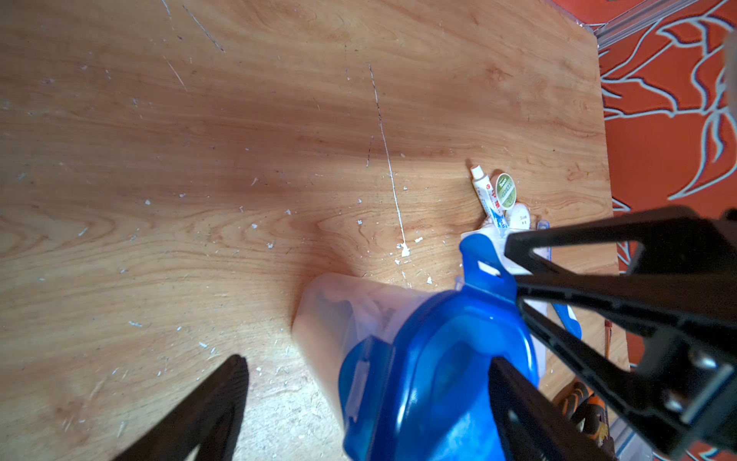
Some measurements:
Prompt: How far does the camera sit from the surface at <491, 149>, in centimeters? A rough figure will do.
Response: Approx. 34 centimeters

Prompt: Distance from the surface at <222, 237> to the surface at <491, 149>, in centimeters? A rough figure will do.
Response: Approx. 32 centimeters

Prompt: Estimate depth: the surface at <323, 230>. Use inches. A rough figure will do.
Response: Approx. 9 inches

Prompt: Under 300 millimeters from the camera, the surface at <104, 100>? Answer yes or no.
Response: Yes

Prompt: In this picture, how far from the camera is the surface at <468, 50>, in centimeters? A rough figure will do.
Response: Approx. 33 centimeters

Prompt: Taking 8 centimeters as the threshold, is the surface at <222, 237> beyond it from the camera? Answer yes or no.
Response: Yes

